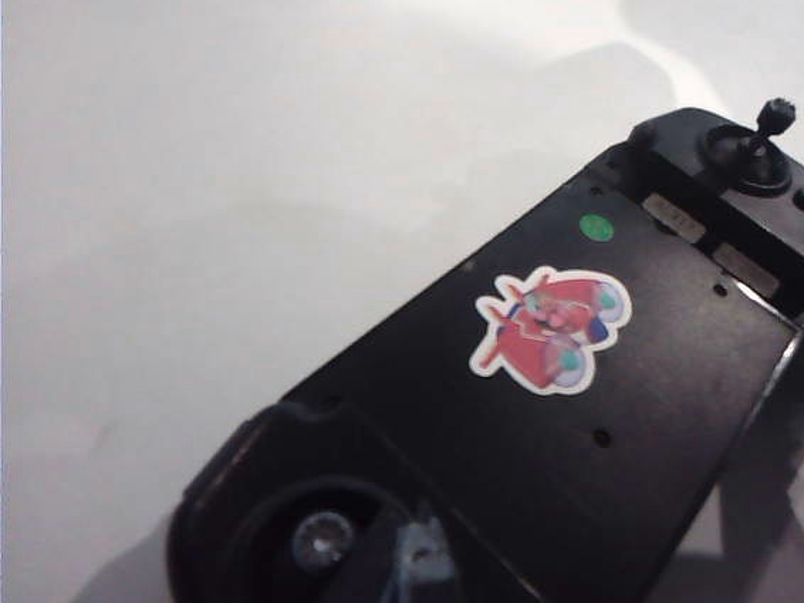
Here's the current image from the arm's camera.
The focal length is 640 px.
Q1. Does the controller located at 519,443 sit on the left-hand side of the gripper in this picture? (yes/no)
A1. no

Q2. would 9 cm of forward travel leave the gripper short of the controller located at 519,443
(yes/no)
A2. no

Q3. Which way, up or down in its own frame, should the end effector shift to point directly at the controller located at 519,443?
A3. down

